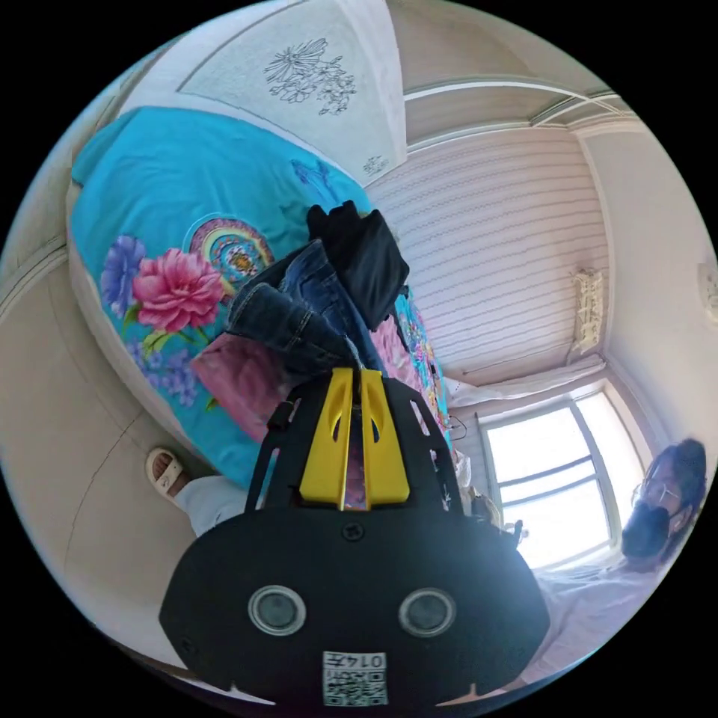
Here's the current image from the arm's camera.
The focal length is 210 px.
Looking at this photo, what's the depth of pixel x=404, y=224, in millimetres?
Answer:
2115 mm
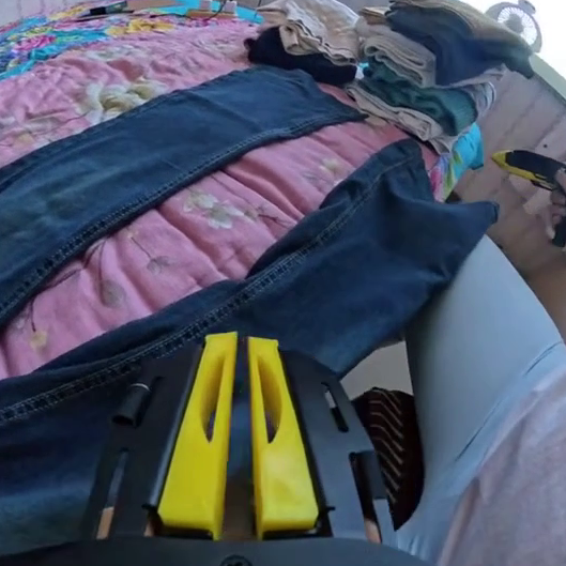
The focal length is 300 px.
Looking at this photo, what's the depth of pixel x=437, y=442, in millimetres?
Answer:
322 mm
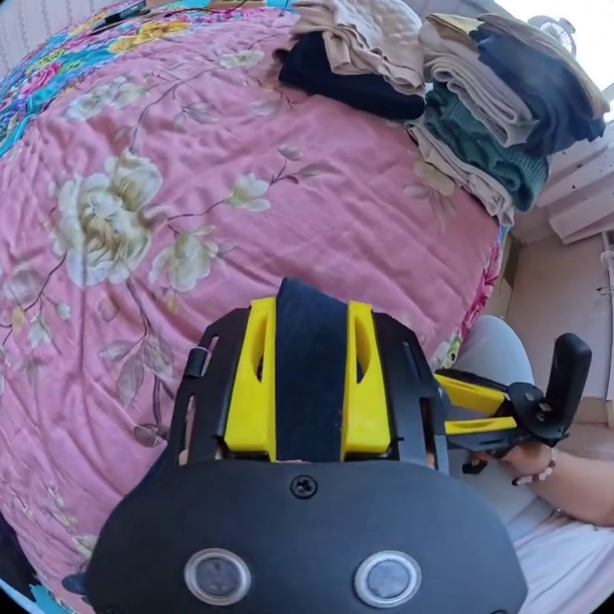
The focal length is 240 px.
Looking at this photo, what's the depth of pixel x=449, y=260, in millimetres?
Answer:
364 mm
